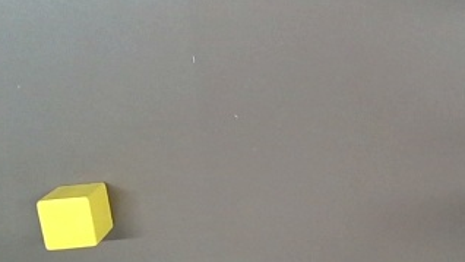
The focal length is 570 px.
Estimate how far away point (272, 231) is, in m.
0.58
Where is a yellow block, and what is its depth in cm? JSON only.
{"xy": [75, 214], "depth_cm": 51.7}
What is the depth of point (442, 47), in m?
0.54
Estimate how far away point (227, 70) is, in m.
0.54
